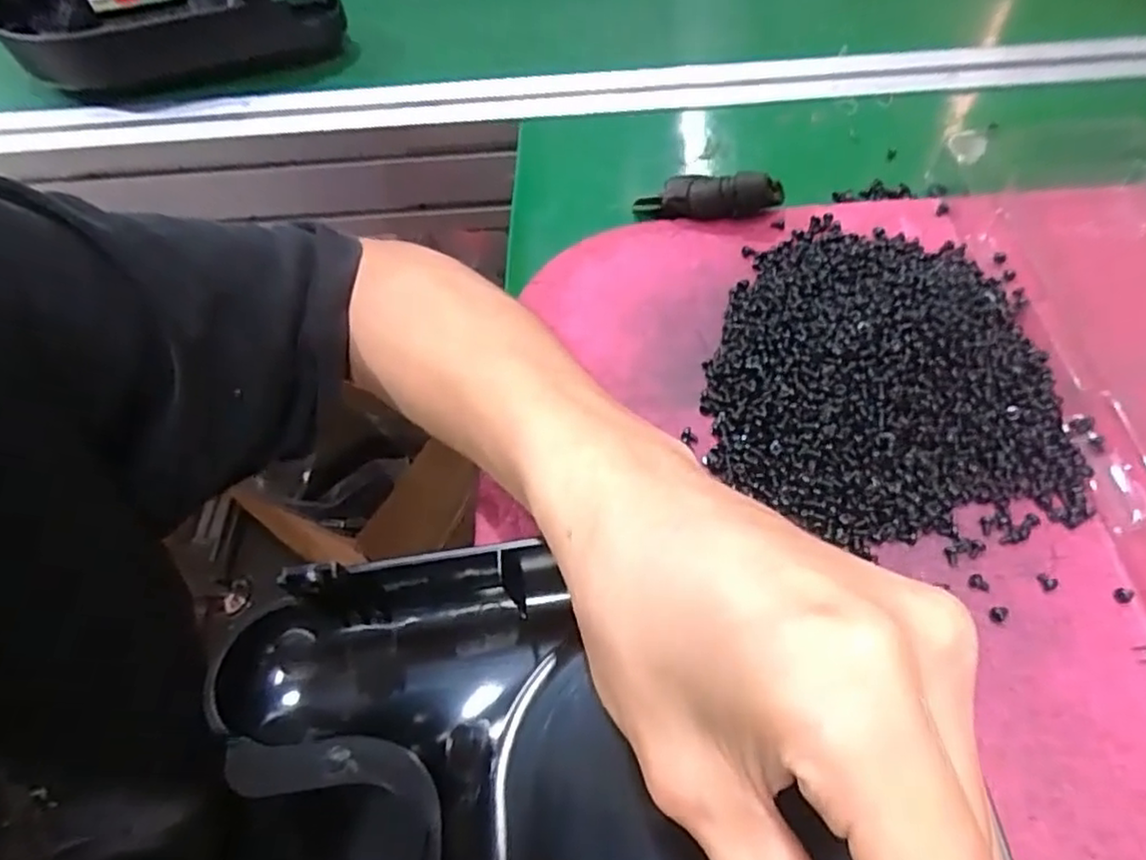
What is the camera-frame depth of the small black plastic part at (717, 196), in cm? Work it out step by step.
Edge pixels: (633, 203), (783, 195)
True size across the view ~ 7.3 cm
Apparent size = sqrt((783 - 633)**2 + (203 - 195)**2) = 150 px
Focal length ~ 690 px
Depth = focal length * true size / apparent size = 690 * 7.3 / 150 = 33.6 cm
